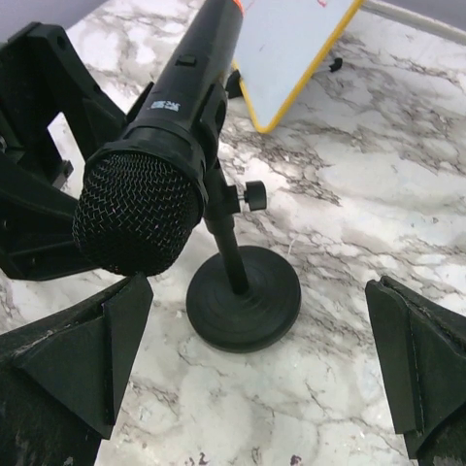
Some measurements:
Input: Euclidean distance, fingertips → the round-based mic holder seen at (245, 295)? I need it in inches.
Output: It's 8.9 inches.
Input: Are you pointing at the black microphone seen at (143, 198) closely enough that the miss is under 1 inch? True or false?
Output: False
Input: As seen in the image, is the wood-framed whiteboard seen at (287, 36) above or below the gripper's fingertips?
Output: The wood-framed whiteboard seen at (287, 36) appears above the gripper's fingertips in the image.
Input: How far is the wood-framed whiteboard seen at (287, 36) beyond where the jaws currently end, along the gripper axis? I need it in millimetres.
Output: Still 357 millimetres.
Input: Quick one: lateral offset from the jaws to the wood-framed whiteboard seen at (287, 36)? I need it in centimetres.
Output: Probably 2.2 centimetres to the right.
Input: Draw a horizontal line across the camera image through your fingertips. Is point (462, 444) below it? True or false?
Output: True.
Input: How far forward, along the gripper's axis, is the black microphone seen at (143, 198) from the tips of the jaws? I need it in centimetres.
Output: Roughly 1.3 centimetres.
